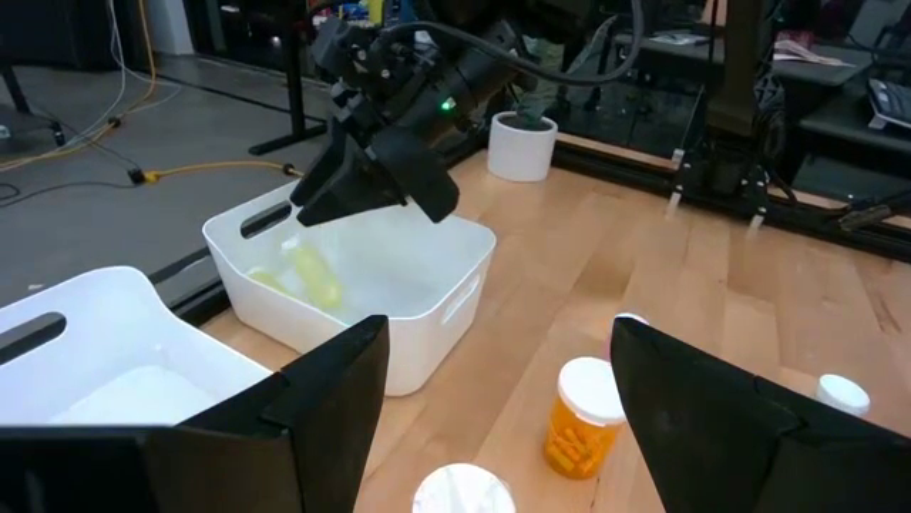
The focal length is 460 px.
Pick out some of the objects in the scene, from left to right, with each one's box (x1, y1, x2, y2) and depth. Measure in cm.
white plastic bin: [0, 266, 270, 426], 30.5 cm
white plastic bin: [204, 182, 495, 396], 42.2 cm
yellow translucent bottle: [246, 266, 293, 296], 38.4 cm
yellow translucent bottle: [282, 237, 343, 311], 40.4 cm
white plant pot: [488, 111, 558, 182], 63.7 cm
orange pill bottle: [544, 358, 626, 479], 25.0 cm
white bottle cap: [558, 358, 626, 426], 25.9 cm
white bottle cap: [816, 375, 870, 416], 28.2 cm

